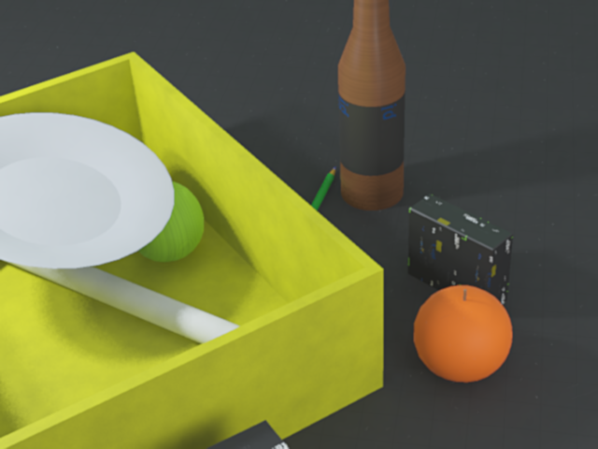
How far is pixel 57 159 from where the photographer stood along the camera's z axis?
3.309 ft

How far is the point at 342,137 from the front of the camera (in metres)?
1.05

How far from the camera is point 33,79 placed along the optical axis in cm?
129.6

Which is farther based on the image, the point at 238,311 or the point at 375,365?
the point at 238,311

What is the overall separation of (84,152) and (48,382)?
0.718 feet

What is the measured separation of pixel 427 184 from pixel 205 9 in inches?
17.93

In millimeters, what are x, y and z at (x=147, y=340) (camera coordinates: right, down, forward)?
(-126, 96, 943)

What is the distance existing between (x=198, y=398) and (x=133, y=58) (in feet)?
1.38

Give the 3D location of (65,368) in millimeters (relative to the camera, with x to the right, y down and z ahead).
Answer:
(-189, 116, 921)

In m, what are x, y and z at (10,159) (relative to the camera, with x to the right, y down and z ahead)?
(-0.252, -0.057, 0.993)

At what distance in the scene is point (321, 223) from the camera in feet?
2.84

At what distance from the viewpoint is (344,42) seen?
1.33 metres

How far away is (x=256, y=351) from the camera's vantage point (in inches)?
31.03

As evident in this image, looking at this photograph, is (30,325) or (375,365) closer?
(375,365)

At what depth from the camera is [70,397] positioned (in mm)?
895

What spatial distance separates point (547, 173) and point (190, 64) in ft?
1.44

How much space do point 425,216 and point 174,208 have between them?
0.21 meters

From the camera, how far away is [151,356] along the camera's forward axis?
3.042 ft

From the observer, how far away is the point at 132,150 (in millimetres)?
1019

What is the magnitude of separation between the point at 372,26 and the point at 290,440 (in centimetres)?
35.8
